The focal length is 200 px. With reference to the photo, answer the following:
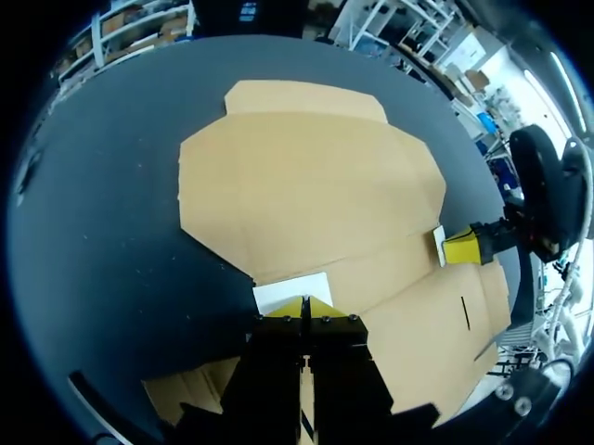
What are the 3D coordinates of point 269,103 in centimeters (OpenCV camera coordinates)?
(-3.4, -11.9, 15.4)

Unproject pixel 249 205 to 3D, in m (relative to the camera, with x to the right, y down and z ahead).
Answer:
(-0.036, -0.015, 0.119)

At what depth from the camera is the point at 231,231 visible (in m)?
0.109

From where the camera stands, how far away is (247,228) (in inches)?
4.49

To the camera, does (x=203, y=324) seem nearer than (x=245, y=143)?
Yes

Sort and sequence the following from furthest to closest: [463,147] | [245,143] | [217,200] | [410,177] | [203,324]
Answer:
[463,147], [410,177], [245,143], [217,200], [203,324]

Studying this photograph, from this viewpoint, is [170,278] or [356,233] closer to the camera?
[170,278]

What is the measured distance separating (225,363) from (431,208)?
0.227m

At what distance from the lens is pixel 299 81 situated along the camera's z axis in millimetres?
186

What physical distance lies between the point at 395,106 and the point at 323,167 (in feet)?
0.719

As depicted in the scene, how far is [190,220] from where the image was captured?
102 mm

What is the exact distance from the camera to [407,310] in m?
0.133

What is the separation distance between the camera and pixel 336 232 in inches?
5.23

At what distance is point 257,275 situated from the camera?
0.353ft

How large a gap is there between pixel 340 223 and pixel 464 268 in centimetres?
17.8

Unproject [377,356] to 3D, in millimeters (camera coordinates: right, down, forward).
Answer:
(52, 93, 113)

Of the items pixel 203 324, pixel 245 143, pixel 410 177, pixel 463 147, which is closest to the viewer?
pixel 203 324

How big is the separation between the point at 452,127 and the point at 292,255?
1.686 ft

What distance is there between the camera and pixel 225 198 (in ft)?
0.377

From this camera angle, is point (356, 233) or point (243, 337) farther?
point (356, 233)

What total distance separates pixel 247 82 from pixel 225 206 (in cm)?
14.7

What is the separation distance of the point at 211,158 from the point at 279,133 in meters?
0.061

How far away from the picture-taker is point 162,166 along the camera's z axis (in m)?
0.109
